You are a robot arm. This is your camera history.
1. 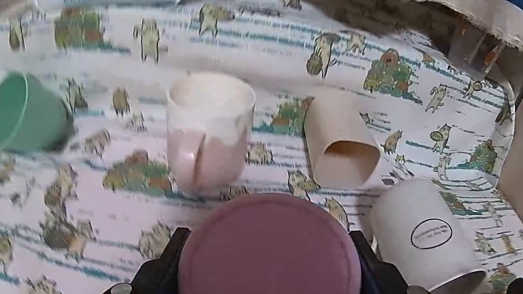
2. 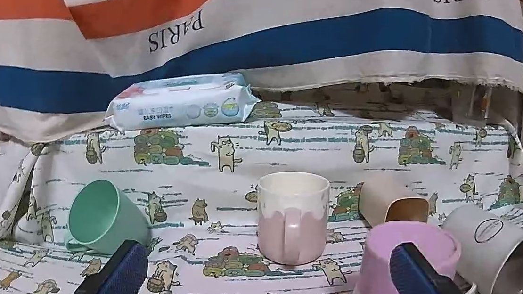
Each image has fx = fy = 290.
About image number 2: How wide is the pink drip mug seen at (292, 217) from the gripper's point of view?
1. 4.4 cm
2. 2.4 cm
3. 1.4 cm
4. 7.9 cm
4. 7.9 cm

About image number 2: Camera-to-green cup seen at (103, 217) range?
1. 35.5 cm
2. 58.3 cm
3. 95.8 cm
1. 35.5 cm

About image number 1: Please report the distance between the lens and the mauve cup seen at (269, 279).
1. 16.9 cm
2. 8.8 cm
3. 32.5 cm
2. 8.8 cm

